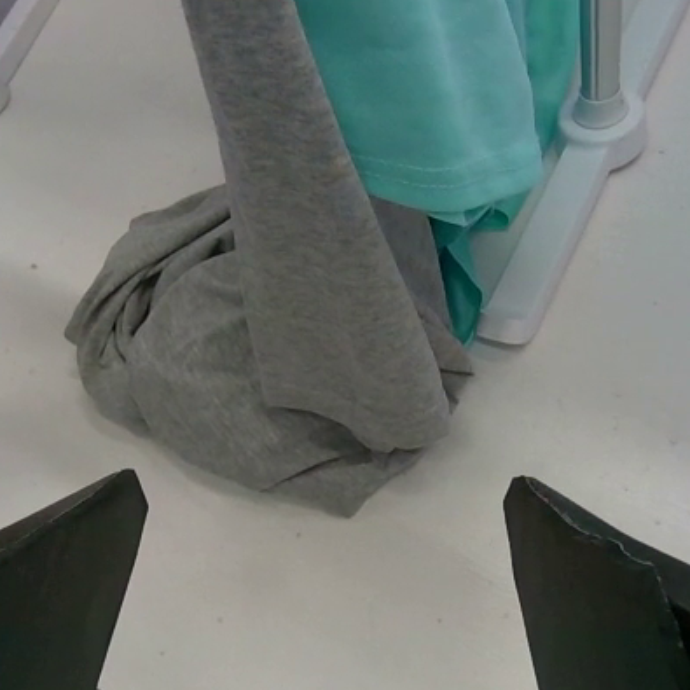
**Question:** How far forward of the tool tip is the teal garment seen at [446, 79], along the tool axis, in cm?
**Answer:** 14.2 centimetres forward.

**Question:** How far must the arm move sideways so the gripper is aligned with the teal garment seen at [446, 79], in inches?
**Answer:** 1.4 inches right.

